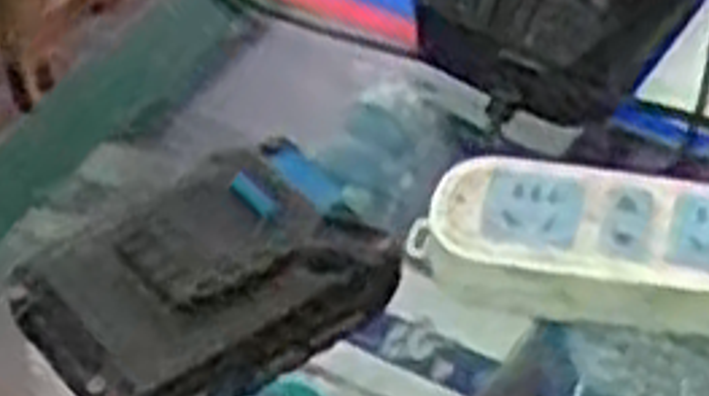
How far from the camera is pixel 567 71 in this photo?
64.9 cm

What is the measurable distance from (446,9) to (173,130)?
0.257 m

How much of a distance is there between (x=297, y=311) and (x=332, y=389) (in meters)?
0.163

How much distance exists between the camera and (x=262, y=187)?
1.942 feet

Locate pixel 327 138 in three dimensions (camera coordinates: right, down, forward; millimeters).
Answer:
(-13, -30, 875)

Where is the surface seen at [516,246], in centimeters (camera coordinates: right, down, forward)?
(5.5, 1.7, 59.4)

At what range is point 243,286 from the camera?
0.577m

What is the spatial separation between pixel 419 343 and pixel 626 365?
9.3 centimetres

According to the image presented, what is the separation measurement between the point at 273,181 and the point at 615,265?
0.394ft

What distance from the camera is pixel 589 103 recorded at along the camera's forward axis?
25.77 inches

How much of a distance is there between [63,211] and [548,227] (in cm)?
31.4

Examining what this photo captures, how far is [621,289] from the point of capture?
0.582 metres

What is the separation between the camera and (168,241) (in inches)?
22.90

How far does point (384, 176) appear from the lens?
0.878 meters

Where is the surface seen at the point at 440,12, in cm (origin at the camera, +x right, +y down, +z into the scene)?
(3.4, -7.3, 67.9)

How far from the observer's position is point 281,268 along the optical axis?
579 mm

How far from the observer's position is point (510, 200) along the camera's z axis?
606 millimetres

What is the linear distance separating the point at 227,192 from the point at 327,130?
0.959 ft
